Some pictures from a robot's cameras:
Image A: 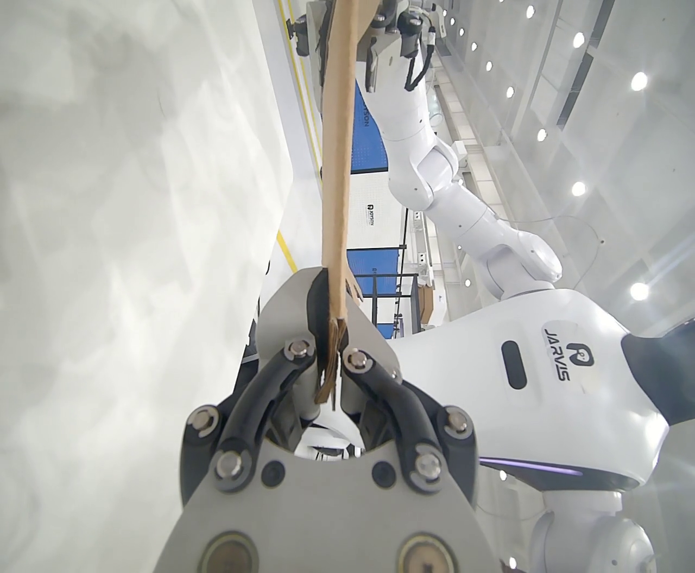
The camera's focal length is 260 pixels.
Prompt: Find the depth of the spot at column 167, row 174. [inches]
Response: 9.8 inches.

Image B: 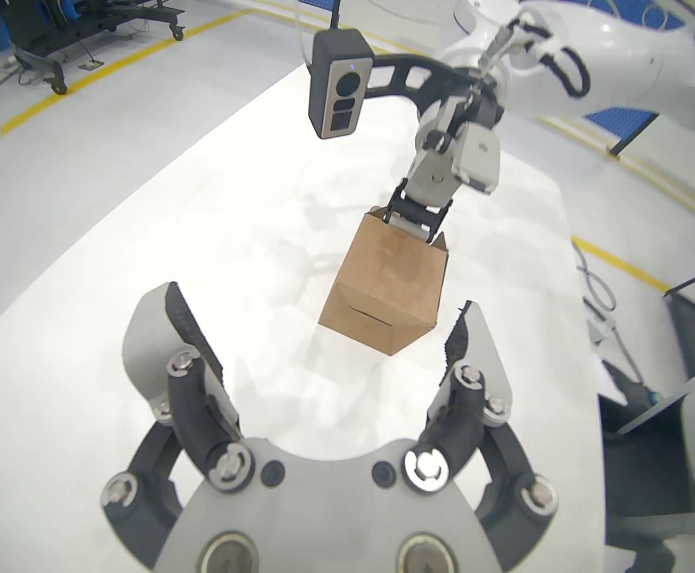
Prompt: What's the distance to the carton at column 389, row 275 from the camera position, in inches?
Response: 7.9 inches.

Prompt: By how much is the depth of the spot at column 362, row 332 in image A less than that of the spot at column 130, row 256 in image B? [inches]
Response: 5.4 inches.

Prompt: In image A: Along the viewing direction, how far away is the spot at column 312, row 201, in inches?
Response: 118.7 inches.

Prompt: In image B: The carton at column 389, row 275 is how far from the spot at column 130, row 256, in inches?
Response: 9.6 inches.

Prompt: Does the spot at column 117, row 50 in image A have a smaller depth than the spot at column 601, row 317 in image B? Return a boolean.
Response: True

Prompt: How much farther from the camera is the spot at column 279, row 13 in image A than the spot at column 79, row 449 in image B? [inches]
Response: 75.0 inches.

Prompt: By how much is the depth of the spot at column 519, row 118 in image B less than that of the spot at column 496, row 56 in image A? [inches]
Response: 99.8 inches.

